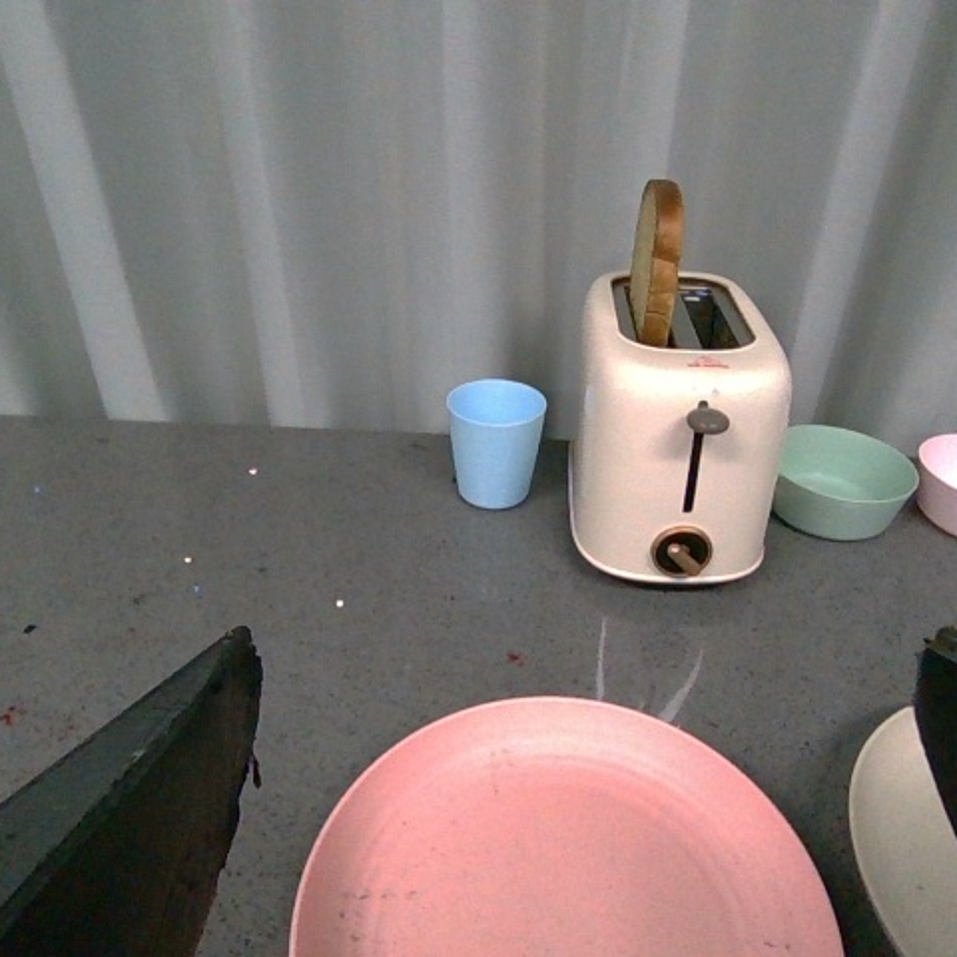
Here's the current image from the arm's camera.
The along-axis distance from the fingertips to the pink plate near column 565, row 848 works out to 6.7 inches.
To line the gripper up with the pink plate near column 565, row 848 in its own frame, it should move 0.7 inches right and 10.9 inches down.
